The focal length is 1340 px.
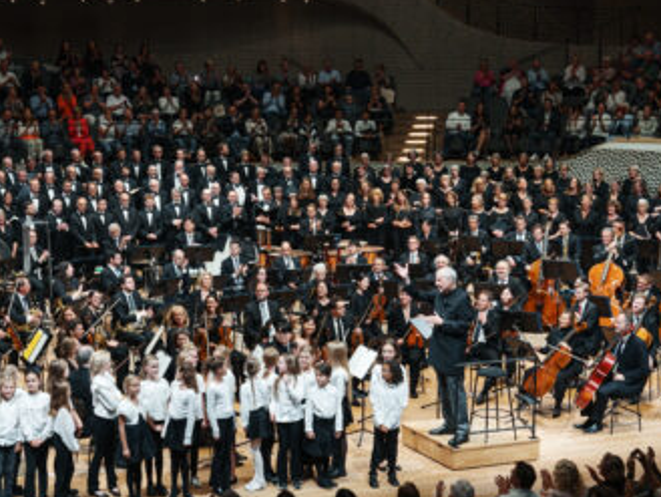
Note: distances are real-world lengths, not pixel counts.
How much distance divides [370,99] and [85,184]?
24.5ft

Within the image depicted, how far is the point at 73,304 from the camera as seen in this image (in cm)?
1426

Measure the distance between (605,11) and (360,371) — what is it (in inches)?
756

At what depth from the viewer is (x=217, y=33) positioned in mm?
29563

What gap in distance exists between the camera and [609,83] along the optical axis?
23.6m

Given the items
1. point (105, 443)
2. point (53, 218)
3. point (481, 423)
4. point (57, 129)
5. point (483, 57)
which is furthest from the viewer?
point (483, 57)

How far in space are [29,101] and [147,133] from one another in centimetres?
249

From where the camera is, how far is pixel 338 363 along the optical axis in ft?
41.4

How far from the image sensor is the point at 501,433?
1378 cm

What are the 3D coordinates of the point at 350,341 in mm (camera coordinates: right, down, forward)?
(212, 998, 14480)

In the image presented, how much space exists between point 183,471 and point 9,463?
1.56 metres

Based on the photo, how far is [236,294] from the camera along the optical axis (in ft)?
48.1

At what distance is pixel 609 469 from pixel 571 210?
1083 centimetres

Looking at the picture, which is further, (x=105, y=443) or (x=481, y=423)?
(x=481, y=423)

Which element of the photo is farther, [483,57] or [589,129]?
[483,57]

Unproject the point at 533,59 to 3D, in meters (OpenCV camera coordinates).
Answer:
(4.01, -3.75, 27.12)

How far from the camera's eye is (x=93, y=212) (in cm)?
1867

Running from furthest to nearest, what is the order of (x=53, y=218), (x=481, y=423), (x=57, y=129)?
(x=57, y=129) > (x=53, y=218) > (x=481, y=423)

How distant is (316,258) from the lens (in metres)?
17.8

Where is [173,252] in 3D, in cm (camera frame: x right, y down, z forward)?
(-194, 5, 1650)

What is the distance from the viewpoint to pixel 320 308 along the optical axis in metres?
14.7

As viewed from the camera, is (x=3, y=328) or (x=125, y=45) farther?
(x=125, y=45)

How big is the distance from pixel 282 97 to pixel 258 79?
3.17ft
